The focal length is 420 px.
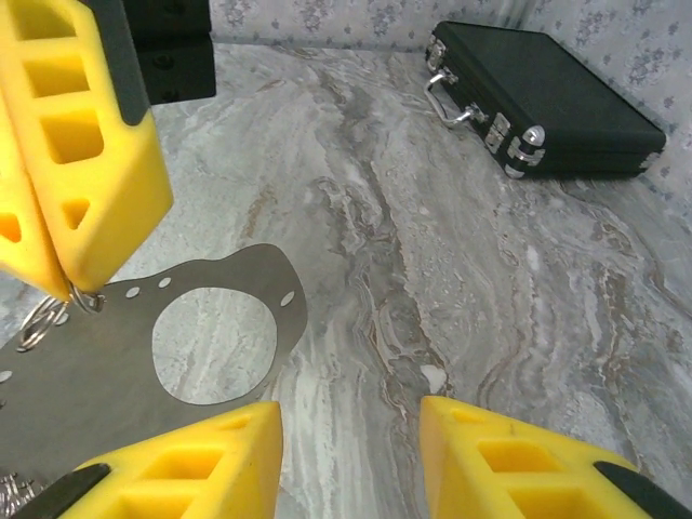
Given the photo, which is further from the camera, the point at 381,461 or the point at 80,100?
the point at 381,461

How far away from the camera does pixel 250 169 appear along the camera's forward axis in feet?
1.36

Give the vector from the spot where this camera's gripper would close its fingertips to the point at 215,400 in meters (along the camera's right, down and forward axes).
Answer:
(-0.083, 0.052, 0.168)

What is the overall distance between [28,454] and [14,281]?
124 mm

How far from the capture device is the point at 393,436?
268mm

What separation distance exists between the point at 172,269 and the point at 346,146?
0.24 meters

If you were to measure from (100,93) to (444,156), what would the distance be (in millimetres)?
448

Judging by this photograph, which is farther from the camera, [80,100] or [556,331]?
[556,331]

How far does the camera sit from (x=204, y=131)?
1.443 feet

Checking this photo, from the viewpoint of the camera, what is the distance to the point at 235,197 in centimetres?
38.4

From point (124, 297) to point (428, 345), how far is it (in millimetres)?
222

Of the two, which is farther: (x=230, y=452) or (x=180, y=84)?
(x=180, y=84)

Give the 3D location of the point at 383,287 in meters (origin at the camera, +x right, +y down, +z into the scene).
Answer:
(0.029, 0.022, 0.347)

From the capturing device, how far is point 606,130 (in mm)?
473

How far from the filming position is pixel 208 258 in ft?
1.09

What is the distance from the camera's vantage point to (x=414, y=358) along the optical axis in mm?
309

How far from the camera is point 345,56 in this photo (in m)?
0.62

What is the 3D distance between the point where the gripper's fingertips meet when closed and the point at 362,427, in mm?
189

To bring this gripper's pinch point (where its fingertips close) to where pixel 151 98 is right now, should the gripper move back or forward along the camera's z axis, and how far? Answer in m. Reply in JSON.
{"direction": "forward", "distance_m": 0.053}

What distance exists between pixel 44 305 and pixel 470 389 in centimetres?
29.7

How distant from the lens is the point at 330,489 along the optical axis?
9.49 inches

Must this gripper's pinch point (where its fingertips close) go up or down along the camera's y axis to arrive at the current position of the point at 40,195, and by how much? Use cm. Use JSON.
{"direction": "up", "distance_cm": 4.8}

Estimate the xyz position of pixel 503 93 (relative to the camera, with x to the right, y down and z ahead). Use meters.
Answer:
(0.182, -0.194, 0.489)

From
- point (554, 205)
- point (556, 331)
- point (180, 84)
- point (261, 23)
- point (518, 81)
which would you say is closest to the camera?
point (180, 84)

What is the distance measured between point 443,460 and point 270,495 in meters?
0.04

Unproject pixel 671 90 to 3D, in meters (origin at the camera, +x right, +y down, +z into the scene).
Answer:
(0.410, -0.214, 0.528)

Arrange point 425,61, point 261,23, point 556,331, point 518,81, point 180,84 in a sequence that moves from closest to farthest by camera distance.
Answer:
point 180,84
point 556,331
point 518,81
point 261,23
point 425,61
